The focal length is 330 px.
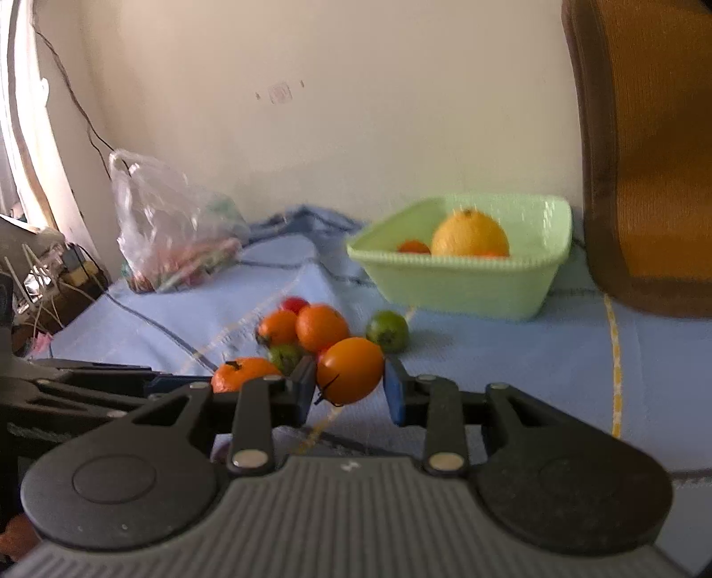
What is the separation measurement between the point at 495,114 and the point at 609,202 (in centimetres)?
14.5

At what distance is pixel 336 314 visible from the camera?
227 mm

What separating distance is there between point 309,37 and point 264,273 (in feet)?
0.990

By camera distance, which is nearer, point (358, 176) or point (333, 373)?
point (333, 373)

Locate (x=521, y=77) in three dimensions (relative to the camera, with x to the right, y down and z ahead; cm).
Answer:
(16.8, -20.0, 24.0)

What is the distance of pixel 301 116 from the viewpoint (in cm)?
38.5

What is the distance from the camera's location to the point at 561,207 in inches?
9.98

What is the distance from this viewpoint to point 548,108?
0.244 meters

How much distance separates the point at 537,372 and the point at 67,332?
2.231 feet

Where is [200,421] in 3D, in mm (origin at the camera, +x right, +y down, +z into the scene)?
(-35, 33, 70)

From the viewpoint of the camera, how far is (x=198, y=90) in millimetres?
430

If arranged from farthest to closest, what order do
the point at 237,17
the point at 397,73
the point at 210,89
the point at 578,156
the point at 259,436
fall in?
the point at 210,89, the point at 237,17, the point at 397,73, the point at 578,156, the point at 259,436

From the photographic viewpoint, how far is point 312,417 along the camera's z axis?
18.3 cm

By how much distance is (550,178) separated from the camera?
0.282 meters

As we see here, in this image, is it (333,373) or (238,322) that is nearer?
(333,373)

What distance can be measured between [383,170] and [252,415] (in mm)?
355

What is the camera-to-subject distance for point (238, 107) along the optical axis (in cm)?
41.8

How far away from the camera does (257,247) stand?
1.551ft

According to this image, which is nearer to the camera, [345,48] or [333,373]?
[333,373]

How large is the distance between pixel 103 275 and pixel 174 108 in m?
0.461

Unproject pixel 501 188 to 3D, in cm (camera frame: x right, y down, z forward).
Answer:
(16.5, -10.4, 31.8)

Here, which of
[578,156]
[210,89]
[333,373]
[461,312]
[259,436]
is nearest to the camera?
[259,436]

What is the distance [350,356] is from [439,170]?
0.280 meters
